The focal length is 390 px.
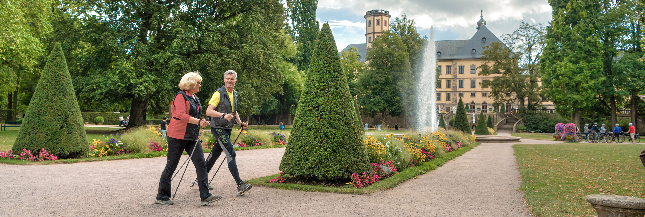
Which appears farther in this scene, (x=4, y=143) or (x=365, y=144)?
(x=4, y=143)

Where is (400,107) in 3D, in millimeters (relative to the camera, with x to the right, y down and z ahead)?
(9029, -165, 44844)

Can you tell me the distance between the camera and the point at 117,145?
11484mm

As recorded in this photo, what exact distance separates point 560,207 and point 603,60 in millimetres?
36227

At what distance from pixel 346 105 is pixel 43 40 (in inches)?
939

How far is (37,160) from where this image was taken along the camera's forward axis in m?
9.38

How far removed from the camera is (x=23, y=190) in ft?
19.2

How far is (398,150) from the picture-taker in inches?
357

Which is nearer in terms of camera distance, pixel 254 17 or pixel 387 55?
pixel 254 17

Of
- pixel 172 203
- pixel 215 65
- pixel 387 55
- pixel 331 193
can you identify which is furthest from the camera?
pixel 387 55

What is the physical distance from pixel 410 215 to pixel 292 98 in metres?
40.4

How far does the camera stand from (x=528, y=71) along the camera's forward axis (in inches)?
2130

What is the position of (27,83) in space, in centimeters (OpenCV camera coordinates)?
(-2240, -193, 2942)

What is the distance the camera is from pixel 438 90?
74562 mm

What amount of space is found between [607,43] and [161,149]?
121 feet

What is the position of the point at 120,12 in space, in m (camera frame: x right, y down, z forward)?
(-10.94, -5.21, 20.94)

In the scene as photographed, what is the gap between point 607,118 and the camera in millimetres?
36969

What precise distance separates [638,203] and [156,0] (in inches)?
881

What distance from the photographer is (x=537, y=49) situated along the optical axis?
157 ft

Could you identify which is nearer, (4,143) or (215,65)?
(4,143)

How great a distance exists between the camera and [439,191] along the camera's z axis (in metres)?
6.41

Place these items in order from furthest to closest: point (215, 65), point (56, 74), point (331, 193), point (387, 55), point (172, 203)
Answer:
point (387, 55) > point (215, 65) > point (56, 74) > point (331, 193) > point (172, 203)

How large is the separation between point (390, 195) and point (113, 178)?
5.11 m
